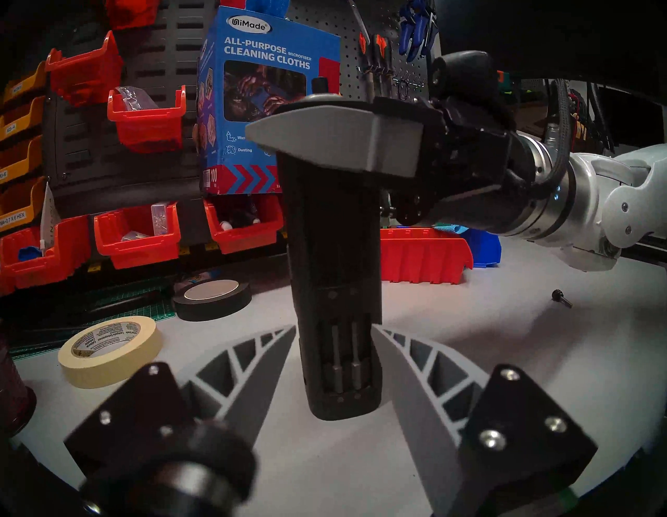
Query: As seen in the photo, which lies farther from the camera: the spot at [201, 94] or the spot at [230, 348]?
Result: The spot at [201, 94].
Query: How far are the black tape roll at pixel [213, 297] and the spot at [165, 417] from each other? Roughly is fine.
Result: 31 cm.
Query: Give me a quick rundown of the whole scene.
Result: It's a white work surface seen from a wrist camera, with grey lattice fingers in the foreground and another robot arm reaching in from the right. A dark upright object stands in the middle, with tape rolls to its left. Behind are red and yellow bins, a blue box of cleaning cloths and hand tools on a pegboard.
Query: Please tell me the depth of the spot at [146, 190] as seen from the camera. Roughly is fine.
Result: 43 cm.
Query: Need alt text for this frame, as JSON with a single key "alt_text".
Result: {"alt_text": "Wrist camera view of a robot workbench with a second arm opposite, tape rolls on the table and parts bins behind"}
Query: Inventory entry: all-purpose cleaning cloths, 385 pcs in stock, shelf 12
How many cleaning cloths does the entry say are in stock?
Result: The entry lists 385 pcs in stock.
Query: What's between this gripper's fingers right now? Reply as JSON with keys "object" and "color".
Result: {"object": "long upright tool or case with slots near its lower end", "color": "black"}
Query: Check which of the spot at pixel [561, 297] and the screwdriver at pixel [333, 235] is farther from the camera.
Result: The spot at pixel [561, 297].
